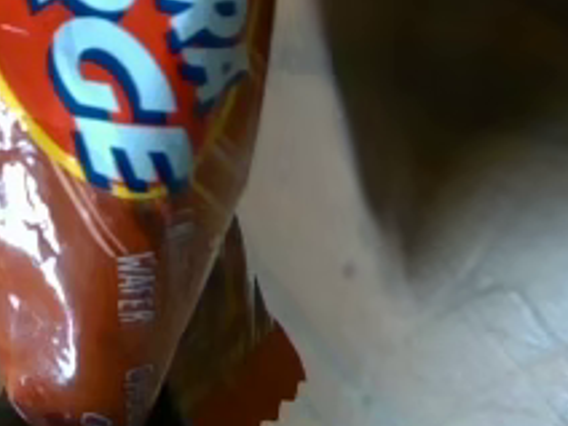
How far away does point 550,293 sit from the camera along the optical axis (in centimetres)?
11.2

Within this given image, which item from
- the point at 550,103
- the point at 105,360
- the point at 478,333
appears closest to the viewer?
the point at 105,360

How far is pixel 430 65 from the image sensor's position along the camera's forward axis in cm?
10.9

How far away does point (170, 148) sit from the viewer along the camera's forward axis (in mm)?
67

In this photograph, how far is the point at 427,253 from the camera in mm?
122

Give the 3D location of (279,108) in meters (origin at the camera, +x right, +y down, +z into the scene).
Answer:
(-0.001, -0.015, 0.128)

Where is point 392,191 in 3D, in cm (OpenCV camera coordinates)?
(1.3, -0.3, 12.1)

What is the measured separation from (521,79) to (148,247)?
5.1 centimetres

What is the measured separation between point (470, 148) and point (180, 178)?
0.051 m

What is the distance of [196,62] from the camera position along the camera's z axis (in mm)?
64

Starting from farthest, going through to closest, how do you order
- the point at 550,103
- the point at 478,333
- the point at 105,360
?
the point at 478,333 > the point at 550,103 > the point at 105,360

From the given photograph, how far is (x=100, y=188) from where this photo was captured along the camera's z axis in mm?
67

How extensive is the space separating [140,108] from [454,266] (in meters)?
0.065

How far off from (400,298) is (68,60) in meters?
0.076

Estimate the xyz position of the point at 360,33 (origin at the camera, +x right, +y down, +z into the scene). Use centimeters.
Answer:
(0.9, -2.3, 11.3)

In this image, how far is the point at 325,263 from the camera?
5.36 inches

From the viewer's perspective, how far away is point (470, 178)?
11.2cm

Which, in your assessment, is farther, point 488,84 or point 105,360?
point 488,84

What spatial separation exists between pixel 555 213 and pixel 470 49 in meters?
0.020

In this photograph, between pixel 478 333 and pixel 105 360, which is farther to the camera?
pixel 478 333

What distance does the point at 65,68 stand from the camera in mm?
63
